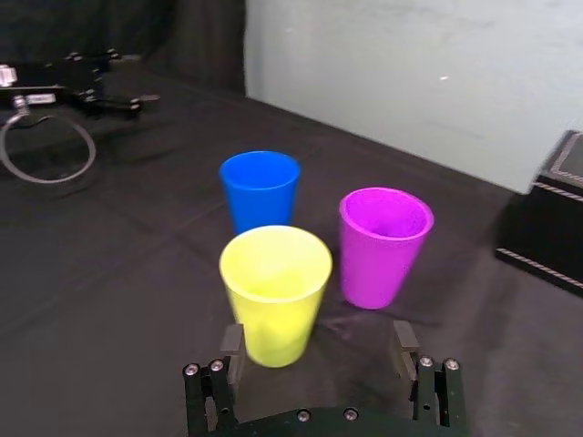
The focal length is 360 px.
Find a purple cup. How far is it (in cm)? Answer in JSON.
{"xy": [385, 223], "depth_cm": 29.5}
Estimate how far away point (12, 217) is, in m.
0.359
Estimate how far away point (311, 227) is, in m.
0.371
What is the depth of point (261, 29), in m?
0.924
